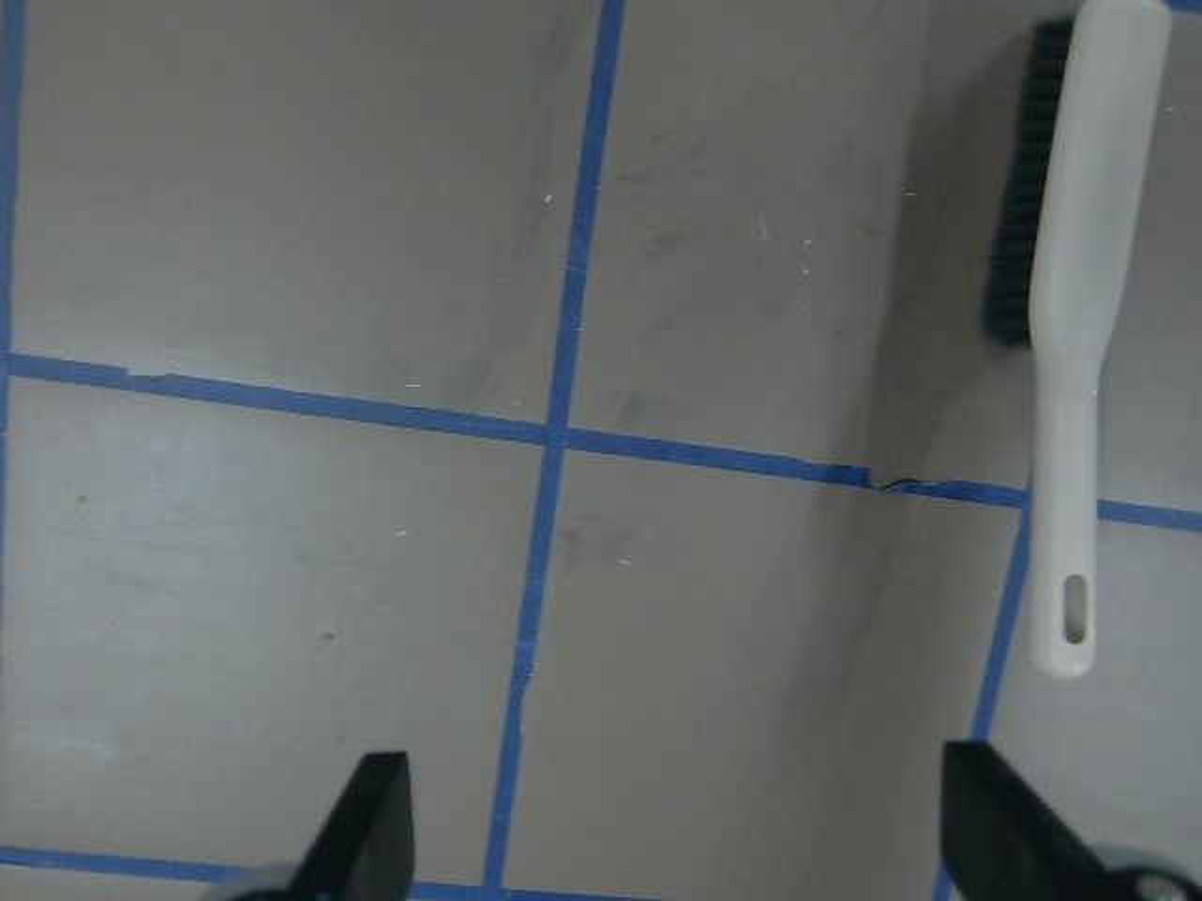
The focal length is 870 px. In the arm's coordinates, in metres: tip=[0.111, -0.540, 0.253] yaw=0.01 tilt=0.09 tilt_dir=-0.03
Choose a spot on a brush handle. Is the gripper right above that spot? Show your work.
Brush handle: at (1120, 36)
Going straight down, the gripper lands at: (587, 519)
Gap right in the picture ≈ 0.211 m
Gap up in the picture ≈ 0.197 m
Picture right, in the arm's axes = (cos(yaw), sin(yaw)) = (cos(0.01), sin(0.01)) = (1.000, 0.010)
Picture up, in the arm's axes = (-sin(yaw), cos(yaw)) = (-0.010, 1.000)
Move = gap right × picture right + gap up × picture up = 0.211 × (1.000, 0.010) + 0.197 × (-0.010, 1.000) = (0.209, 0.199) m
Target = tip + move = (0.111, -0.540) + (0.209, 0.199) = (0.320, -0.341) m
Length of the move = √(0.209² + 0.199²) = 0.289 m
Lined up (within 0.02 m)? 0.289 ≥ 0.02, so no
